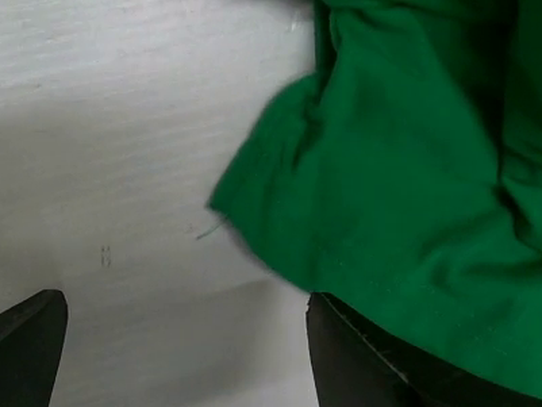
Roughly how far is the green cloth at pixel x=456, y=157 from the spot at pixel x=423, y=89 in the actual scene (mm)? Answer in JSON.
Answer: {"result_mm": 26}
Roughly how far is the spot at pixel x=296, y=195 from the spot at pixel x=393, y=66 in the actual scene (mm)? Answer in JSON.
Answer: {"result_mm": 45}
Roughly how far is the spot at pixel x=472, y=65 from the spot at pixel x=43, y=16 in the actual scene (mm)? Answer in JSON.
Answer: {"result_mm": 120}
